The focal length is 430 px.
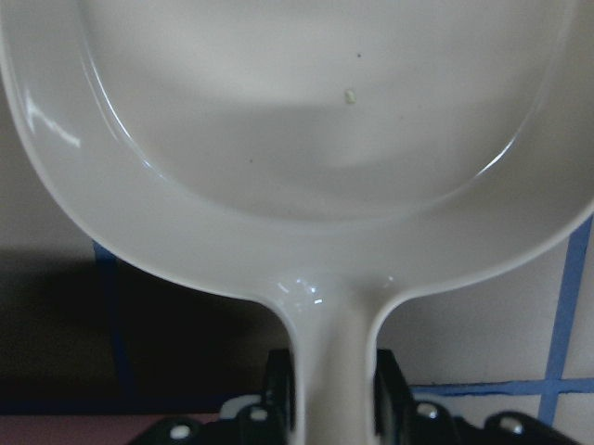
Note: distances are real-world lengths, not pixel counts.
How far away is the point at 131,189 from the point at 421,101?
131 mm

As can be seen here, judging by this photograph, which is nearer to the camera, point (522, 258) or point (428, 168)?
point (522, 258)

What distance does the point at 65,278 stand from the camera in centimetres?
22.0

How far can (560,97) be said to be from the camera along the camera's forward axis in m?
0.176

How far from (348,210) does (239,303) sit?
76mm

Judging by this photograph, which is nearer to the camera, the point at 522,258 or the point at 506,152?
the point at 522,258

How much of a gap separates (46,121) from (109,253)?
0.270ft

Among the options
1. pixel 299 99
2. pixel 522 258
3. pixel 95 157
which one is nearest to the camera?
pixel 522 258

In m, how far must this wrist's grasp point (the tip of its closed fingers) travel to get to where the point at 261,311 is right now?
0.074

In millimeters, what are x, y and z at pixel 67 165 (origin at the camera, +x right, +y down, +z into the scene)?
(-83, -20, 154)

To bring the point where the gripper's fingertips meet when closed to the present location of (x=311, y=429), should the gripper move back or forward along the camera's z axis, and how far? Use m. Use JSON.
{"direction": "back", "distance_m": 0.019}

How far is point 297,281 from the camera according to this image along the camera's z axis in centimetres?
16.2

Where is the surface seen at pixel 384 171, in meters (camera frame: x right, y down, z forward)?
(0.040, -0.023, 0.200)

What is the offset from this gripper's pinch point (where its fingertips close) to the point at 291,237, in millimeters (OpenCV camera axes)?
(-15, -51, 31)

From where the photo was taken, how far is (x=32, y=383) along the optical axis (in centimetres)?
23.8

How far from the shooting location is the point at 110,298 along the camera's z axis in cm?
22.3

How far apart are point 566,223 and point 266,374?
0.112m

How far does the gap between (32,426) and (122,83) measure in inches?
7.61

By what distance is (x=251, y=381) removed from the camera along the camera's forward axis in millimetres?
239

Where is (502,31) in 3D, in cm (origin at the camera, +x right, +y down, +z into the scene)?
(8.5, -8.1, 18.1)

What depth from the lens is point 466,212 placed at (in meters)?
0.182

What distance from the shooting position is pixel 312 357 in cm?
14.5

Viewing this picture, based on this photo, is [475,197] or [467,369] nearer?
[475,197]

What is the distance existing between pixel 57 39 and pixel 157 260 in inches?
3.68

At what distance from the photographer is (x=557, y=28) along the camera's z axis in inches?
6.94

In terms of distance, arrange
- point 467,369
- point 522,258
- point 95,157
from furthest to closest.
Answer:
1. point 467,369
2. point 95,157
3. point 522,258

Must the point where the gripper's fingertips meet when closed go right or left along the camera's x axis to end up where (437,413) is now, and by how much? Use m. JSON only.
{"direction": "right", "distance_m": 0.024}
